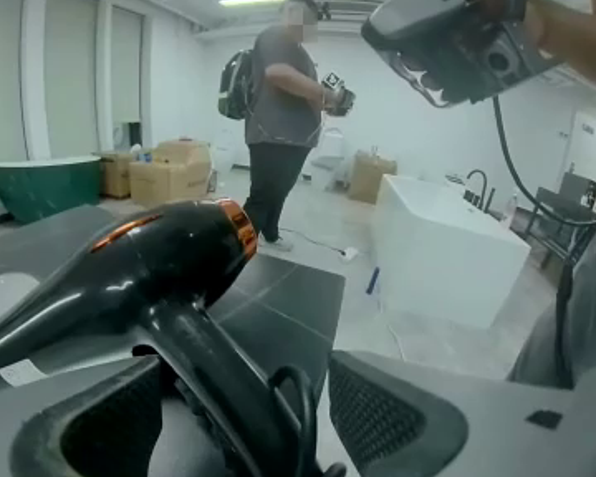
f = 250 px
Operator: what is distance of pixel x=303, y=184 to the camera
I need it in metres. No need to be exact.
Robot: 4.0
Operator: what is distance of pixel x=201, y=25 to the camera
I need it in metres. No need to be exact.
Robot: 3.2
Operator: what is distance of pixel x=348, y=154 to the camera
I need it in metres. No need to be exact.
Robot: 3.9
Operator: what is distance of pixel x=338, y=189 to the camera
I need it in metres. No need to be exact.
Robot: 4.0
